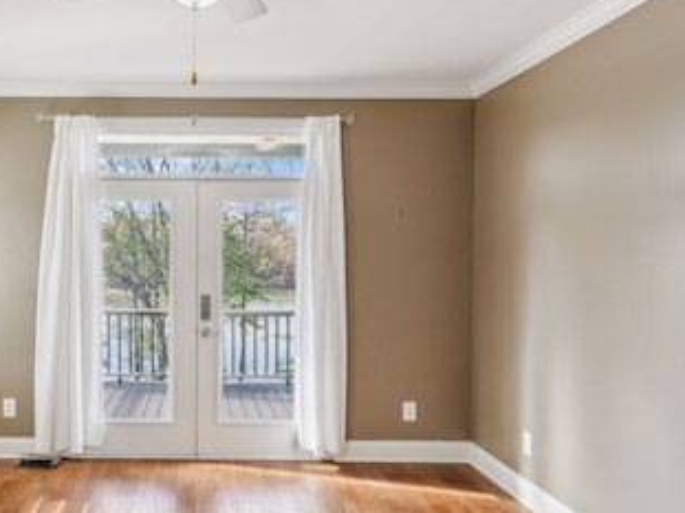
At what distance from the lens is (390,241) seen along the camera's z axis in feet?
15.5

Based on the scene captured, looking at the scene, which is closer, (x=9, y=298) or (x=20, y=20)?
(x=20, y=20)

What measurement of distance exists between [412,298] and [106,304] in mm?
2143

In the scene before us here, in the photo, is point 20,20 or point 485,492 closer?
point 20,20

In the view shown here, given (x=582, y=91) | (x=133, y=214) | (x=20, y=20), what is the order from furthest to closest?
(x=133, y=214)
(x=582, y=91)
(x=20, y=20)

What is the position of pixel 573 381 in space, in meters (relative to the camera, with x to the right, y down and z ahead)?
(1.12, 0.64, 3.65)

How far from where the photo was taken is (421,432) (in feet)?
15.6

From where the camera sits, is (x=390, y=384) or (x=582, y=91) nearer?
(x=582, y=91)

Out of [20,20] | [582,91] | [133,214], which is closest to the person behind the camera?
[20,20]

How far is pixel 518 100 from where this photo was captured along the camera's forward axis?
426 centimetres

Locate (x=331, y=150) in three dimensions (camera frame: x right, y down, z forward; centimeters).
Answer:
(-11, -72, 459)

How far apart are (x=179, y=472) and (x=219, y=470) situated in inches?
10.6

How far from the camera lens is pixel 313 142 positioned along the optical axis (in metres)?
4.56

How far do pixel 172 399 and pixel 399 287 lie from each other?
1.77m

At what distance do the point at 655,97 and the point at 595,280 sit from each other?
2.82 feet

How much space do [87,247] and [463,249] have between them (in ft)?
8.52

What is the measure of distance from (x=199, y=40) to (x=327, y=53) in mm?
763

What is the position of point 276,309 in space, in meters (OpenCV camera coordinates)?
(-0.49, 0.37, 4.64)

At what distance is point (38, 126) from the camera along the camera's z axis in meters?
4.21

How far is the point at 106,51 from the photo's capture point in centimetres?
362

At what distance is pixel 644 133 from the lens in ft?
10.4

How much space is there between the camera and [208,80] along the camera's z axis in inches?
170

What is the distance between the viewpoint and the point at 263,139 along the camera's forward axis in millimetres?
4630
